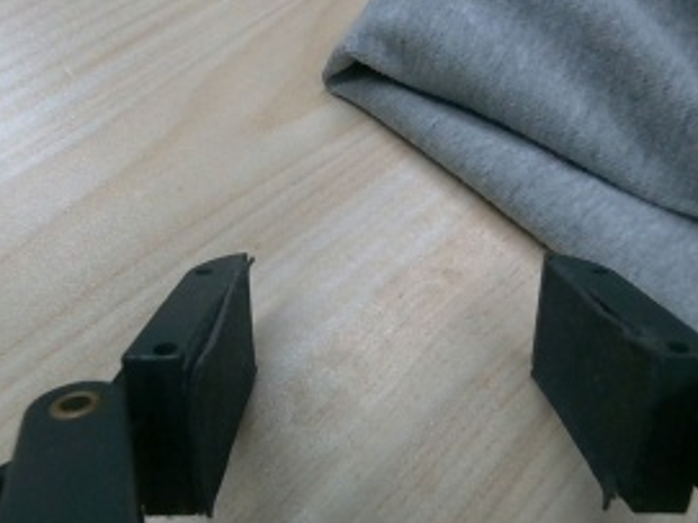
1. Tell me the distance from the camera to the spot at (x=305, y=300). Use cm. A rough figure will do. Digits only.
12
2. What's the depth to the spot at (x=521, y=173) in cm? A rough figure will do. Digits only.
13
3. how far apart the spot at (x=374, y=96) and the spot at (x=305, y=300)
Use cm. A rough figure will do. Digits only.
6
